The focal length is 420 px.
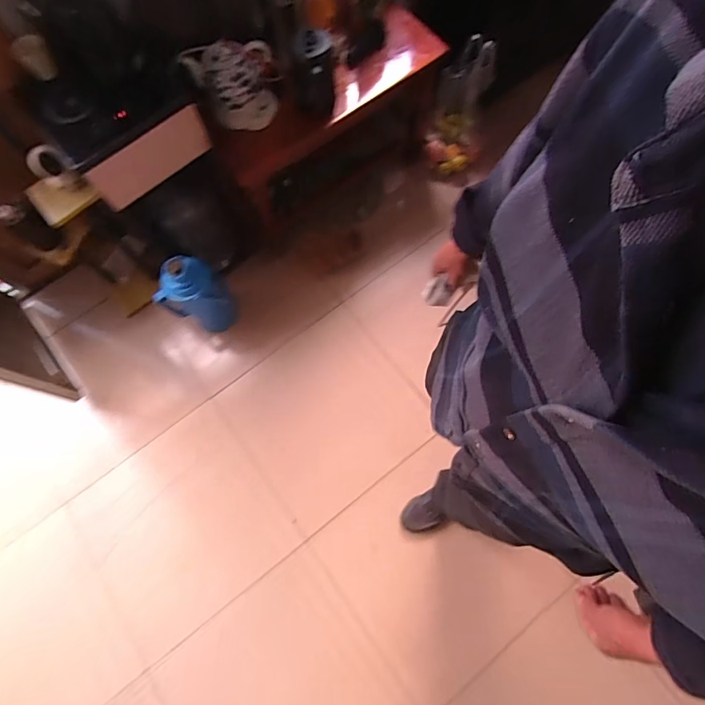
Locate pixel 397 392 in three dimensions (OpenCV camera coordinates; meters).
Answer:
(0.158, 0.140, 1.487)

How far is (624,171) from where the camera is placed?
0.179 metres

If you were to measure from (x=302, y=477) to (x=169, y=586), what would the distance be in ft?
1.714

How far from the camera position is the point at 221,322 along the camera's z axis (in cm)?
146.2

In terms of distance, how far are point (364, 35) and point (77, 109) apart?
2.826 feet

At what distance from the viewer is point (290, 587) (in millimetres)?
1292

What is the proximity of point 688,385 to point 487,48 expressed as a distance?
1692mm

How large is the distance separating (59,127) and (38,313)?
37.72 inches

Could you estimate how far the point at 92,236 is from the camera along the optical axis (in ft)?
4.712

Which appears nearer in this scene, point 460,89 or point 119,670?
point 119,670

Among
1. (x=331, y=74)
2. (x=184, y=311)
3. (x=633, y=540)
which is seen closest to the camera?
(x=633, y=540)

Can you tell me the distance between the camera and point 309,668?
4.037 ft

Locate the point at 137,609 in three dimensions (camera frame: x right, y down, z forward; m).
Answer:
(-0.670, 0.802, 1.316)

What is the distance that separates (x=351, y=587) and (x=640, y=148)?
138.7 cm

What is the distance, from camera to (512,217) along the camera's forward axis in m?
0.308

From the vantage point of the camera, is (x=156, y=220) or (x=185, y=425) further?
(x=185, y=425)

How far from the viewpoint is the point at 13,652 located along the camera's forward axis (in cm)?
126.1

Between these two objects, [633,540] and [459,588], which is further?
[459,588]

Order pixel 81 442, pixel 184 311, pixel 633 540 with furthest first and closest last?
pixel 81 442, pixel 184 311, pixel 633 540

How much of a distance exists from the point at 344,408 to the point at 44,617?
1.123 m

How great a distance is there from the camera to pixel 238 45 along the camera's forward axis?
1.101 meters

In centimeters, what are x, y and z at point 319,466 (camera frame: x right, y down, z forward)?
(-11.3, 38.6, 142.5)

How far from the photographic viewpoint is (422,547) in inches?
51.61
